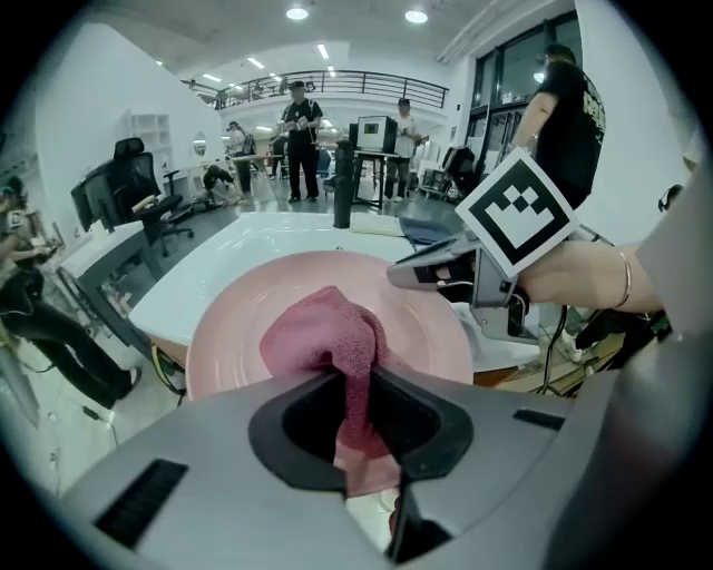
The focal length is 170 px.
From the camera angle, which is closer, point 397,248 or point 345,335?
point 345,335

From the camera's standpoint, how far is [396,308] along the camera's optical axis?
0.681 ft

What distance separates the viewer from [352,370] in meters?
0.094

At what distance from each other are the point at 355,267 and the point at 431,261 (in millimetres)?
113

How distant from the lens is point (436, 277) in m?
0.164

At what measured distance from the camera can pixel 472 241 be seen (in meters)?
0.124

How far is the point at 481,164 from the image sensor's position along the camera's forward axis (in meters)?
2.877

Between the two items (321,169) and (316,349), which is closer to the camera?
(316,349)

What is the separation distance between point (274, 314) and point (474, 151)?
16.717 ft

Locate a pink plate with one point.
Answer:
[234, 333]

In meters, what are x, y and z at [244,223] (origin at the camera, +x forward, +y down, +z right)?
(0.397, -0.161, -0.299)

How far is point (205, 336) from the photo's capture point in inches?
5.07

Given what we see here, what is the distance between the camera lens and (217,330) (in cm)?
14.3

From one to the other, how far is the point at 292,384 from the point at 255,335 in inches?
4.64

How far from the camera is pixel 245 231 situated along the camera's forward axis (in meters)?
0.366

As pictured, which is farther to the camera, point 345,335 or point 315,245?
point 315,245

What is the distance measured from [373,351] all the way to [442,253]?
11.2 cm

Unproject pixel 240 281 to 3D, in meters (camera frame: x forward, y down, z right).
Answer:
(0.186, -0.002, -0.142)

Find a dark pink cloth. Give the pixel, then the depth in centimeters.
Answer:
(324, 333), 10.3 centimeters
